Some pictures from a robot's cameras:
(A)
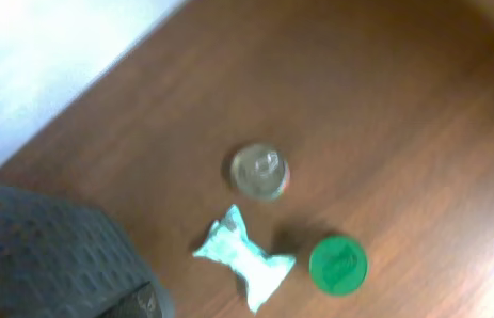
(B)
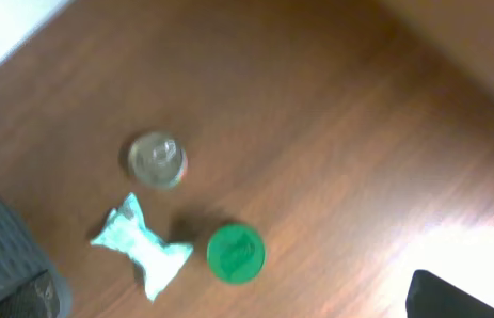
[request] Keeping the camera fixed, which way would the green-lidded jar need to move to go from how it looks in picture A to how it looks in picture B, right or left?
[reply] left
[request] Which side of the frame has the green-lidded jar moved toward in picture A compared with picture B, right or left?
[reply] right
